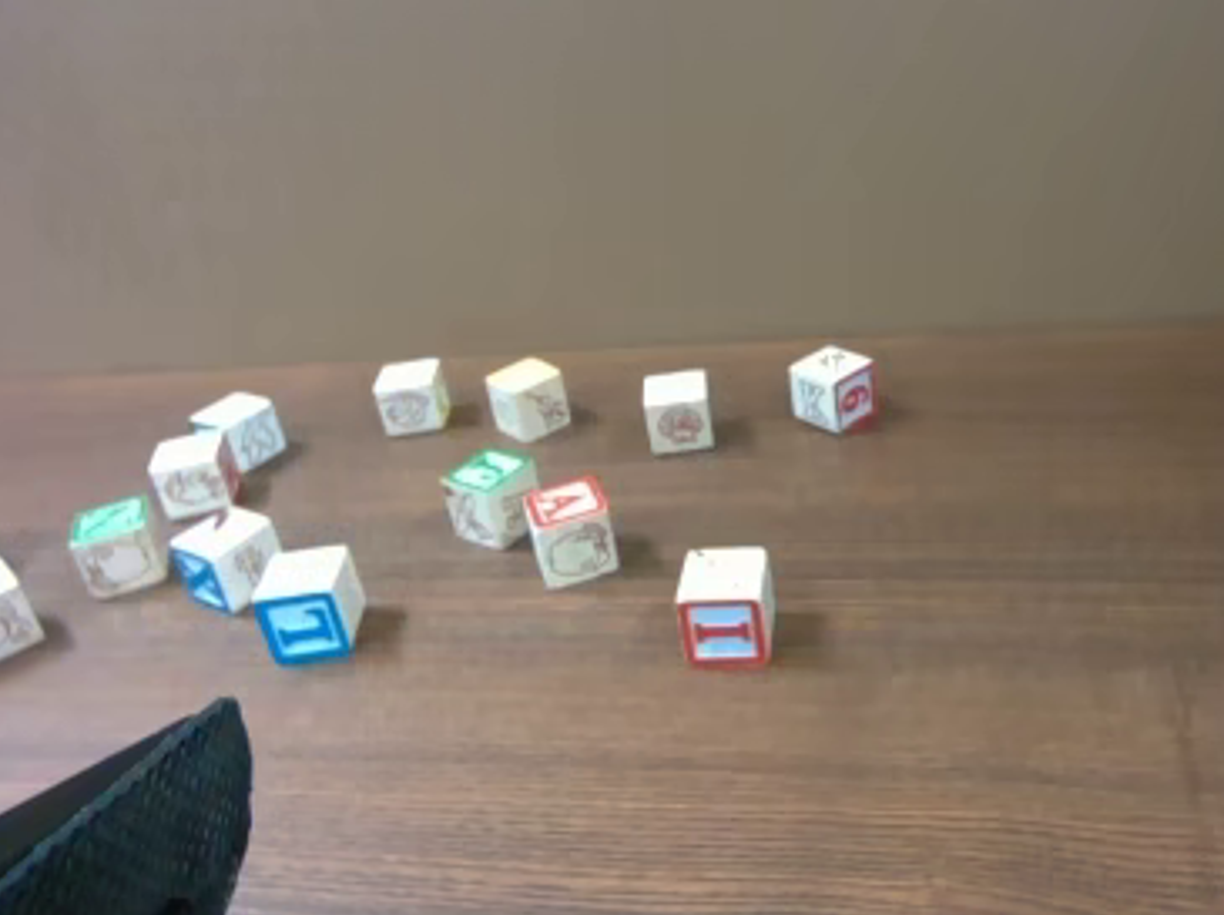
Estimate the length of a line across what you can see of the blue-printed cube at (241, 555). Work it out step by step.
Real size ≈ 4.1 cm
Edge pixels: (184, 584), (277, 538)
Size in pixels = √((277 − 184)² + (584 − 538)²) = 104 px
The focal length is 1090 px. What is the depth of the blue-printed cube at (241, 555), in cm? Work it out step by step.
Distance from the camera = focal length × real size / size in pixels = 1090 × 4.1 / 104 = 43.0 cm
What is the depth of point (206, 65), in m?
0.604
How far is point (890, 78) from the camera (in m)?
0.567
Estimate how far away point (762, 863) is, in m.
0.307
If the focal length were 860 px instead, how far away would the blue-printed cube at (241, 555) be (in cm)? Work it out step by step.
Distance from the camera = focal length × real size / size in pixels = 860 × 4.1 / 104 = 33.9 cm
